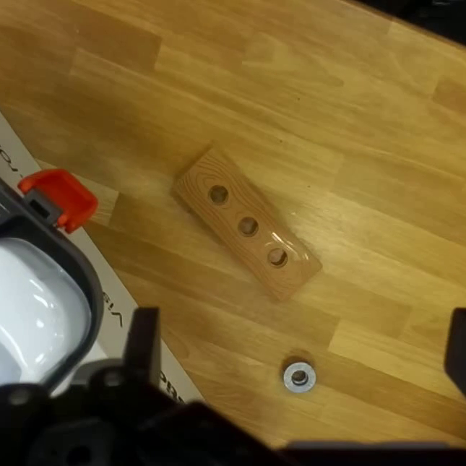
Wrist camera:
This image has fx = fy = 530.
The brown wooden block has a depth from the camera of 371 mm.
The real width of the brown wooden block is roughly 42 mm.
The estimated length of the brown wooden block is 115 mm.
